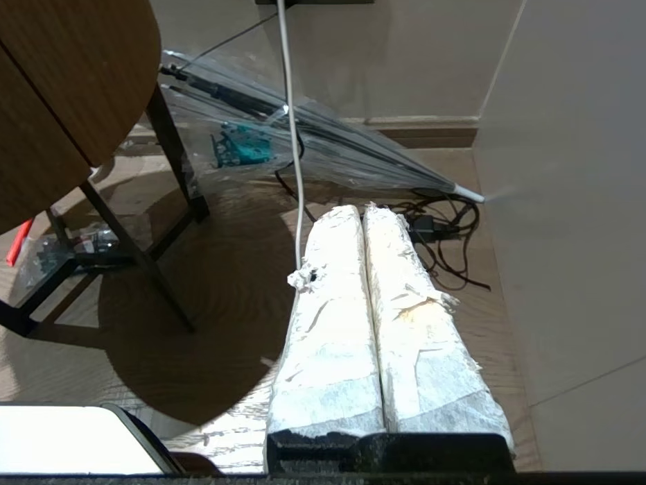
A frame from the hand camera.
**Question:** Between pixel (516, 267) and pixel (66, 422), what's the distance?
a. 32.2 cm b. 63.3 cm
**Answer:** b

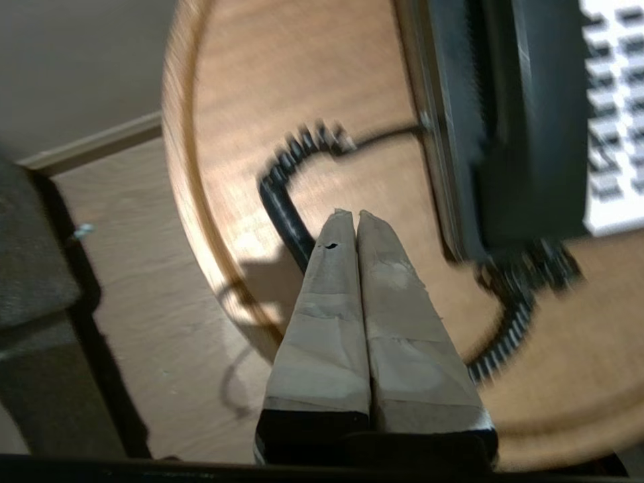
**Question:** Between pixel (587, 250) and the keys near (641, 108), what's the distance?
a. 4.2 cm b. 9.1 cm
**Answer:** b

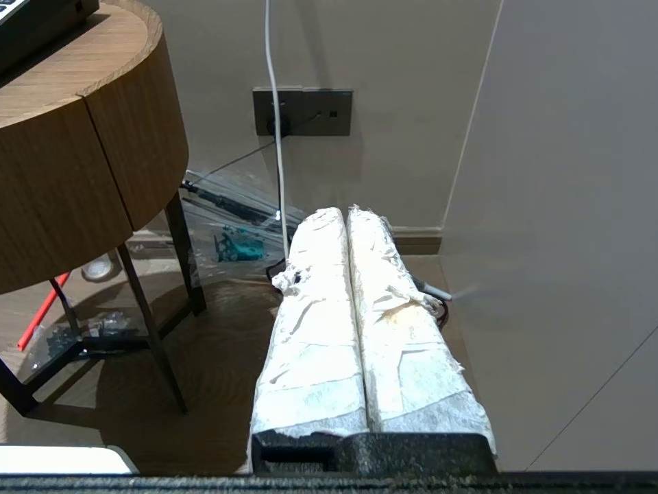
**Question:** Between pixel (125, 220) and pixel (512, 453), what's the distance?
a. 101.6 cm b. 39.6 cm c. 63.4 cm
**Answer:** c

